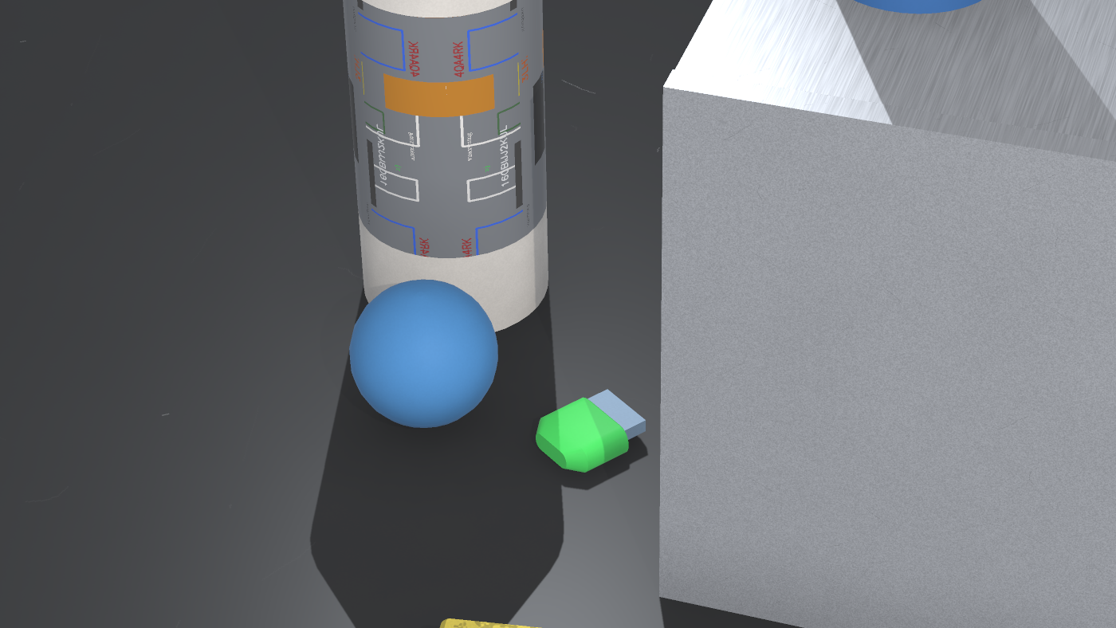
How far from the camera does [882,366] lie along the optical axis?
0.92 meters

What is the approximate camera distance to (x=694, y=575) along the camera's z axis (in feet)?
3.29

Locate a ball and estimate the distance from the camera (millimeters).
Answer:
(423, 353), 1054 millimeters

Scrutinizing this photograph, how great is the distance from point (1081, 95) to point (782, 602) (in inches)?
8.80

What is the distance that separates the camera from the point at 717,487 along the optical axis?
97.5 centimetres

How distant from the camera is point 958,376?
2.995 feet

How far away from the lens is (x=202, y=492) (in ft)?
3.49

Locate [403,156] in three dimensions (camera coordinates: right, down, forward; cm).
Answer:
(-5.9, -6.0, 108.7)

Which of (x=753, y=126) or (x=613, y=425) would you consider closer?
(x=753, y=126)

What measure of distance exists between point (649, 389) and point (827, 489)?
0.16 meters

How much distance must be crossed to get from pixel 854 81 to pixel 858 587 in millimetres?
194

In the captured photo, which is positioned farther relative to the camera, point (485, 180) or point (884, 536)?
point (485, 180)

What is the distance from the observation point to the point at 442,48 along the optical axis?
1.05 metres

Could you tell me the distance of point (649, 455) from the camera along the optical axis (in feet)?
3.53

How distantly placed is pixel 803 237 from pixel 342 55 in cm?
45.3

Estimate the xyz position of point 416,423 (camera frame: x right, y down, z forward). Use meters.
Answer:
(-0.054, 0.041, 1.073)

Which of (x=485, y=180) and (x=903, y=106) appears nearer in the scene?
(x=903, y=106)

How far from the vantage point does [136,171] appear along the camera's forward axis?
1.23 meters
